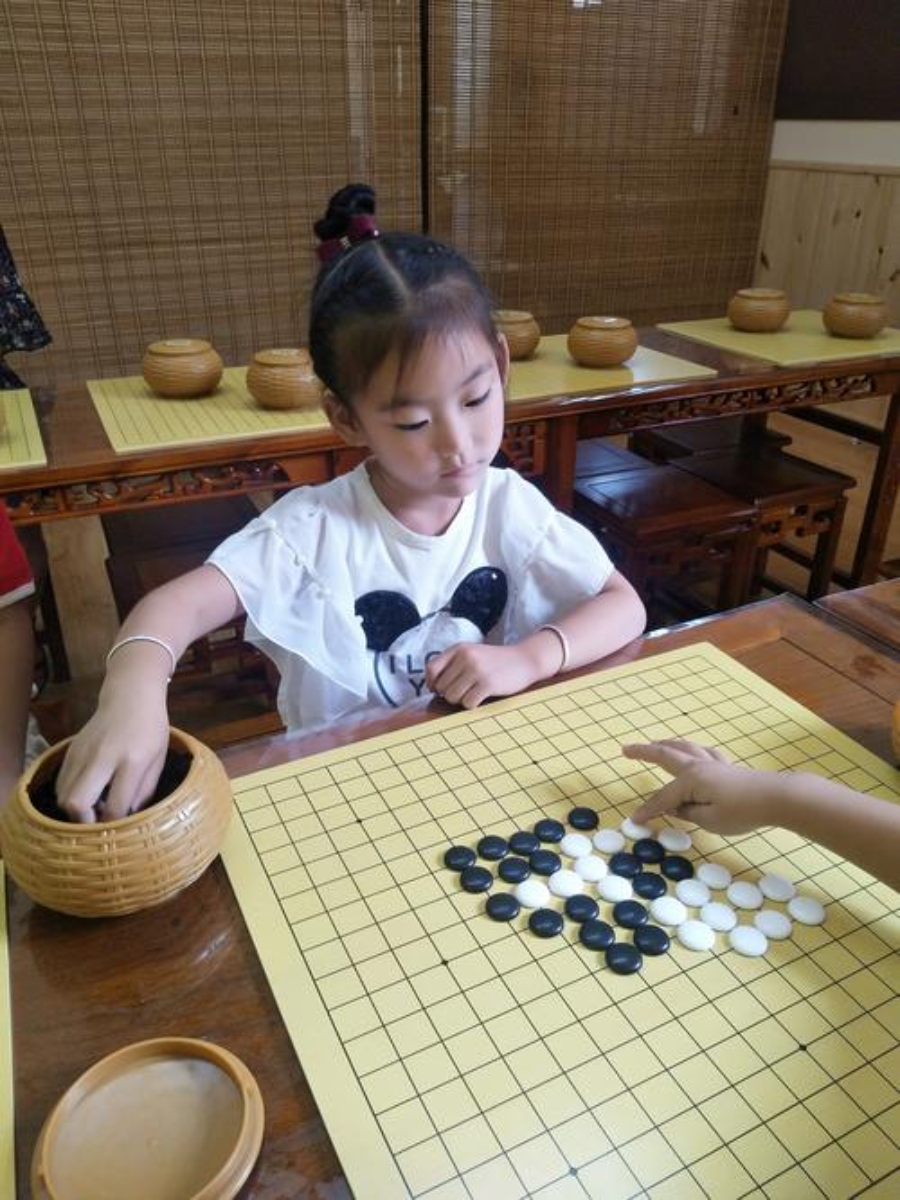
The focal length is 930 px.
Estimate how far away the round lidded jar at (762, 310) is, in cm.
248.8
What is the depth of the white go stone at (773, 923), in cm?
65.3
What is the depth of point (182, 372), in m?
1.91
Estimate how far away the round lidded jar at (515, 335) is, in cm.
220.3
